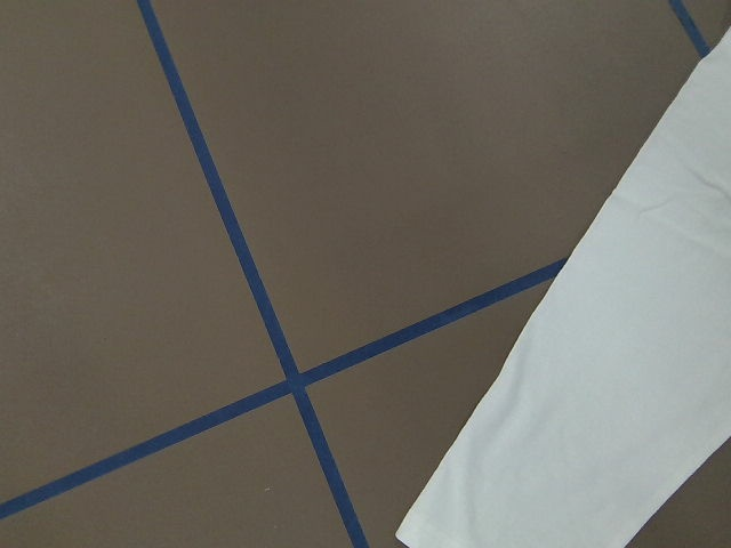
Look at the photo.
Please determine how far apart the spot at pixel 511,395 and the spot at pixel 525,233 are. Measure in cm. Close to 12.0 centimeters.
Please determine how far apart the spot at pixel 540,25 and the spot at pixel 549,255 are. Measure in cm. Close to 18.9 centimeters.
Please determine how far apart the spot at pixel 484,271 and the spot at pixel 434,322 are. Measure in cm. Close to 5.4 centimeters.
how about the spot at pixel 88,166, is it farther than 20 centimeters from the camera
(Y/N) Y.
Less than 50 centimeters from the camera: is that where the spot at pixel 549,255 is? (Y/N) Y.
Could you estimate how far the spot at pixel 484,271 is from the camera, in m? The spot at pixel 484,271 sits about 0.394 meters away.
